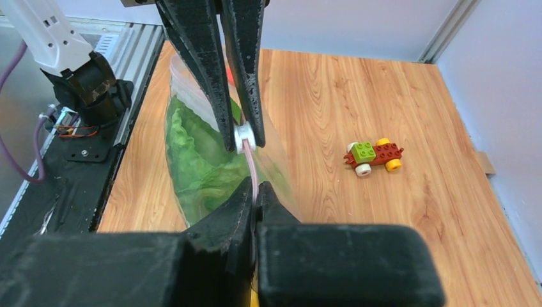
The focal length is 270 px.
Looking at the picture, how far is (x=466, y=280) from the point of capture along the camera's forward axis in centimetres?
43.5

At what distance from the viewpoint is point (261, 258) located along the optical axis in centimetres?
3.3

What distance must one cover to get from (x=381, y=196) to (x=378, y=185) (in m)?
0.023

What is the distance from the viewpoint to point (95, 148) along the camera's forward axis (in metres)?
0.492

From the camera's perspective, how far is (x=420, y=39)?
729mm

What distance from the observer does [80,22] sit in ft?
2.236

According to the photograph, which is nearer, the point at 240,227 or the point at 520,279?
the point at 240,227

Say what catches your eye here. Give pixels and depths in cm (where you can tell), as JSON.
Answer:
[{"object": "zipper", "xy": [254, 167]}, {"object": "slider", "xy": [245, 137], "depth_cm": 13.4}, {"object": "toy-brick car", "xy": [374, 155], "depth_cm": 49.3}]

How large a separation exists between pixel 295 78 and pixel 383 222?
0.369 m

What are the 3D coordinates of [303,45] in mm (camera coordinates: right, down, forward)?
(95, -291, 746)

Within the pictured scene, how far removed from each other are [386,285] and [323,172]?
0.497 meters

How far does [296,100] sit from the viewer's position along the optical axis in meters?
0.611

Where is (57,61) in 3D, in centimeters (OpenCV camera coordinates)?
(-29.1, -12.5, 37.5)

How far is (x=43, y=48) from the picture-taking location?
36.2 cm

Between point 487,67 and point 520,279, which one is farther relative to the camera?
point 487,67

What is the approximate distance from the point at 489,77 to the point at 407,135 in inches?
8.53

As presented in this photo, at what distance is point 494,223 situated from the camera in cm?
49.3

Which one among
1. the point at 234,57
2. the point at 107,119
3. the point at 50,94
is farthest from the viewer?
the point at 50,94
